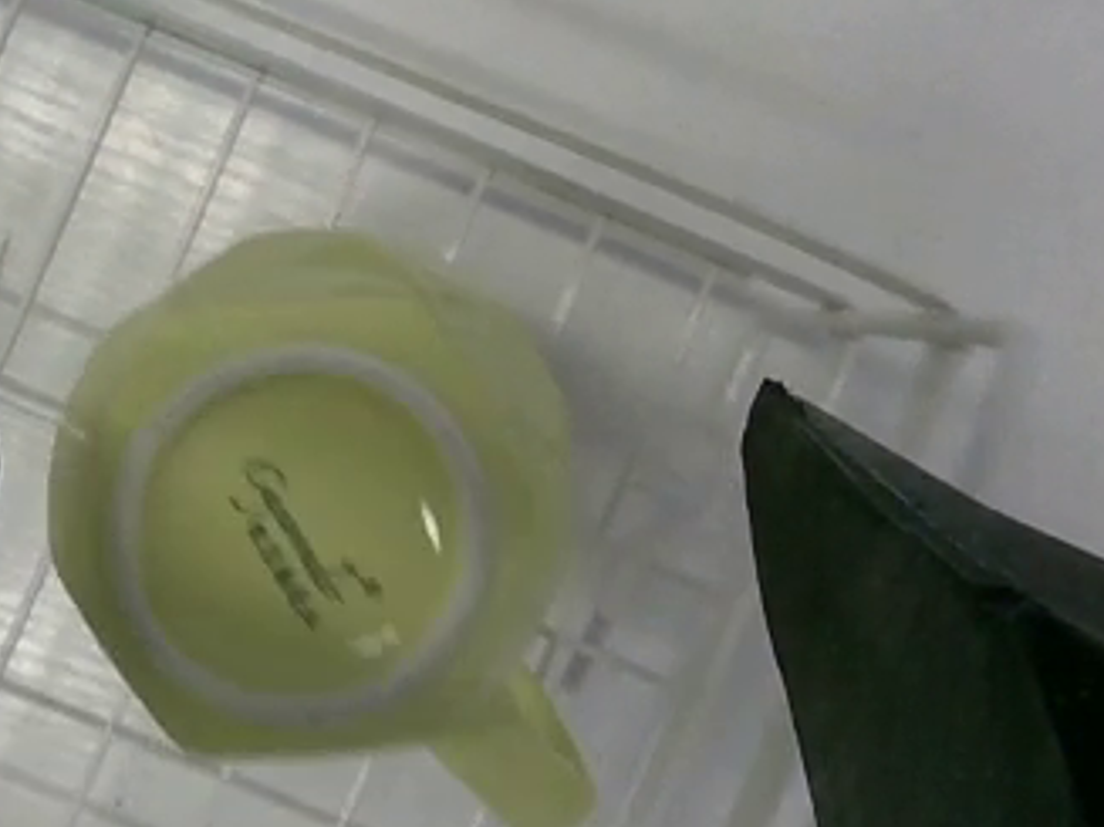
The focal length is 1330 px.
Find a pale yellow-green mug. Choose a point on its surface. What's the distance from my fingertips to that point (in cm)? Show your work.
Where the fingertips would meet: pixel (360, 425), depth ≈ 14.9 cm
Pale yellow-green mug: pixel (308, 467), depth ≈ 16.7 cm
Forward = object depth − fingertip depth = 16.7 − 14.9 = 1.8 cm
Right of the fingertips ≈ -0.7 cm
Down from the fingertips ≈ 0.8 cm
Distance = √(forward² + right² + down²) = √(1.8² + (-0.7)² + 0.8²) = 2.1 cm
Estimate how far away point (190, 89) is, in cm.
32.4
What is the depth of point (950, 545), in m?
0.10
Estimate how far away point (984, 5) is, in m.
0.33
